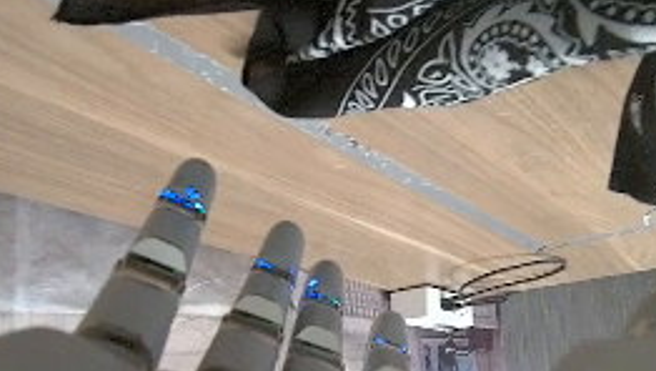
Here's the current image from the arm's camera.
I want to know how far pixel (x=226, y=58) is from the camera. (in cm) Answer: 31.8 centimetres
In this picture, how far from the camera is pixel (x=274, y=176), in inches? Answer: 18.0 inches
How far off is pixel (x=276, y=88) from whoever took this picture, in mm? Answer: 301 millimetres
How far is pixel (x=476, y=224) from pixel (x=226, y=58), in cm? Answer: 34.3 centimetres
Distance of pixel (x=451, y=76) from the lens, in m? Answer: 0.206 metres
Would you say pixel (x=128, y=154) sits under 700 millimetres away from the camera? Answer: Yes
